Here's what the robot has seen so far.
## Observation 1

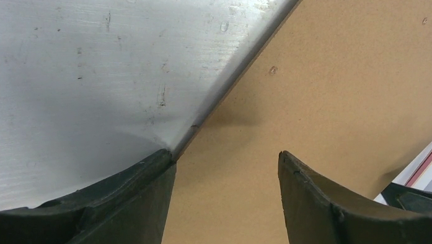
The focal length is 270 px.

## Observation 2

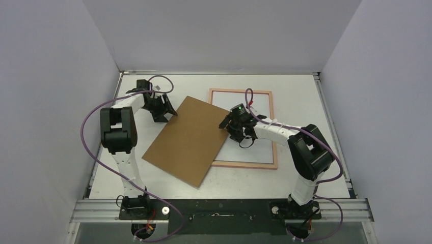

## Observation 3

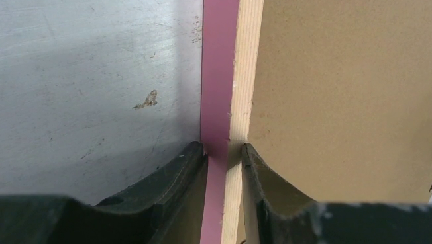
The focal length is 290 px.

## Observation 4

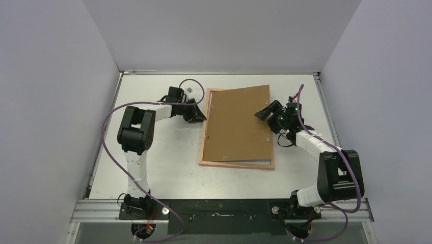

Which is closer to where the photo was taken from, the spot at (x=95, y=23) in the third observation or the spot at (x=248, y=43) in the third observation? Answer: The spot at (x=95, y=23) in the third observation.
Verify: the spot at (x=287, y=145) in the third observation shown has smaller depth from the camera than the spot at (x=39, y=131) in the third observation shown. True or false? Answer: False.
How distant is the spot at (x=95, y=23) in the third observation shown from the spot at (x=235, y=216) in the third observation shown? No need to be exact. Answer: 5 inches.
